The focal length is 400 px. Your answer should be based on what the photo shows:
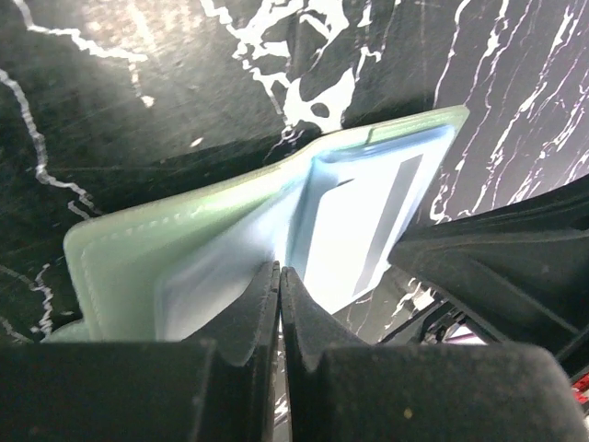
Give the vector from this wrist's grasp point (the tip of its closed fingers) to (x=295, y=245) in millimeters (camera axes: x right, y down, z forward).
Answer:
(7, -10, 2)

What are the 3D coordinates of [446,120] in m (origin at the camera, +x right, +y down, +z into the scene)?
(0.064, -0.042, 0.169)

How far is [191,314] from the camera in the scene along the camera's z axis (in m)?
0.132

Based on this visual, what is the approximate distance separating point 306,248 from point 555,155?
11.45 inches

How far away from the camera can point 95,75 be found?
0.079 metres

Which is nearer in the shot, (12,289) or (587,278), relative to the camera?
(12,289)

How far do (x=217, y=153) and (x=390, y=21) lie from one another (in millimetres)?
67

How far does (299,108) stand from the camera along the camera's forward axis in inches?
4.71

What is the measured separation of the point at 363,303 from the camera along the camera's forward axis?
257 mm

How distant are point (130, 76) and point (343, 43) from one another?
0.062 m

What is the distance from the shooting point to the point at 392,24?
12.4 centimetres

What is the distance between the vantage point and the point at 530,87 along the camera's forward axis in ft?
0.723

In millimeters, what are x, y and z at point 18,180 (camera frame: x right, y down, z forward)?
(-57, -9, 81)

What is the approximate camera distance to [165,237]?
10.7 cm

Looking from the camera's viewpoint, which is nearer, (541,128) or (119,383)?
(119,383)

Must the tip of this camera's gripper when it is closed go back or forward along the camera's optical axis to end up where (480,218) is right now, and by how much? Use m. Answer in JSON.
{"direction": "forward", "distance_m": 0.028}

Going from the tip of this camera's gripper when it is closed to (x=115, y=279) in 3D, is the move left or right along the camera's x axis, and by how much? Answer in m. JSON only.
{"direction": "left", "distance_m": 0.041}

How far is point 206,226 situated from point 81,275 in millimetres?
35

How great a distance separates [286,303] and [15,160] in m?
0.069

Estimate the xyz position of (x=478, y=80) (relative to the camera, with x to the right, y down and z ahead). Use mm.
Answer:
(81, -62, 178)

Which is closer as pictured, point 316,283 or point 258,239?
point 258,239

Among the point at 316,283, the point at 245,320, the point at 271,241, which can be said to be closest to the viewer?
the point at 245,320

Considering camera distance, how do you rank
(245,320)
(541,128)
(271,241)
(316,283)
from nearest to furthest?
(245,320)
(271,241)
(316,283)
(541,128)

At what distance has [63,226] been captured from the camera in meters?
0.093

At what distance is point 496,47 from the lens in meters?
0.172

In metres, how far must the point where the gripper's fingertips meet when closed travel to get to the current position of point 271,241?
0.016

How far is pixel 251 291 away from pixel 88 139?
0.185ft
